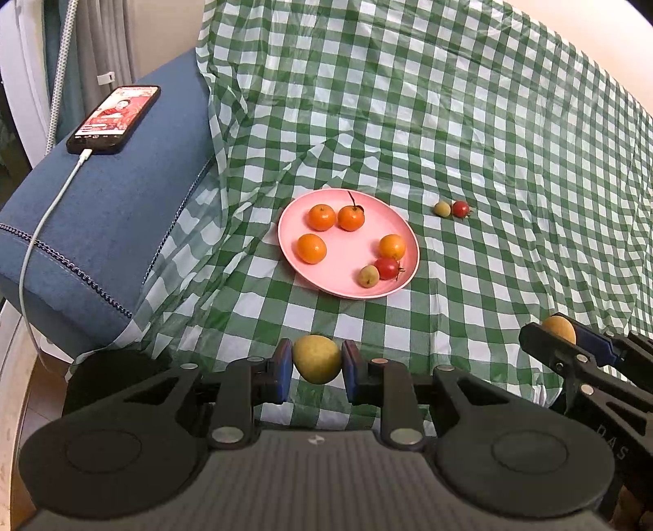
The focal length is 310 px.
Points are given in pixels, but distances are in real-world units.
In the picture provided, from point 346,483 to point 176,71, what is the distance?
1.866 feet

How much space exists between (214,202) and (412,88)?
48.8 cm

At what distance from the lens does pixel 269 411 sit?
0.940ft

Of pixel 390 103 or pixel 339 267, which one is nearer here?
pixel 339 267

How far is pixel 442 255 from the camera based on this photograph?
44.7 cm

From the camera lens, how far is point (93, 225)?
21.8 centimetres

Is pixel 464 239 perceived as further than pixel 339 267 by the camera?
Yes

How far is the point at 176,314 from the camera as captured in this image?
303mm

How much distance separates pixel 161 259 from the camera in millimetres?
318

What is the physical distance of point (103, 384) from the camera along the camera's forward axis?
8.51 inches

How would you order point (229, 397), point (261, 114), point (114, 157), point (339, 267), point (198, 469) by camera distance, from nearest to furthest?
1. point (198, 469)
2. point (229, 397)
3. point (114, 157)
4. point (339, 267)
5. point (261, 114)

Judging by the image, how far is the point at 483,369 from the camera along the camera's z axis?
0.330 metres

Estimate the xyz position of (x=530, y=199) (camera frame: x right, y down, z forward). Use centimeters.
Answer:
(48.8, -16.8, 55.6)

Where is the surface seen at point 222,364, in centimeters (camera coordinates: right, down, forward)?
(-10.2, 9.9, 30.2)

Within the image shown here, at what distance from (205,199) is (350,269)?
229mm

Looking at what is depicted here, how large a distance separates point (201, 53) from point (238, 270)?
42.5cm

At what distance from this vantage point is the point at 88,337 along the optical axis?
217 mm

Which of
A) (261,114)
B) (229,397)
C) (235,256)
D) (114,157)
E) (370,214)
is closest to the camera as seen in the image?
(229,397)

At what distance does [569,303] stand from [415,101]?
0.527 metres

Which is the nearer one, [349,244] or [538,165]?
[349,244]

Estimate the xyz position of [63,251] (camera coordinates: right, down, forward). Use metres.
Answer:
(-0.214, -0.017, 0.187)

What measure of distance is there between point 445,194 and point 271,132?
0.355m

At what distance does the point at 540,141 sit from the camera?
55.8 cm
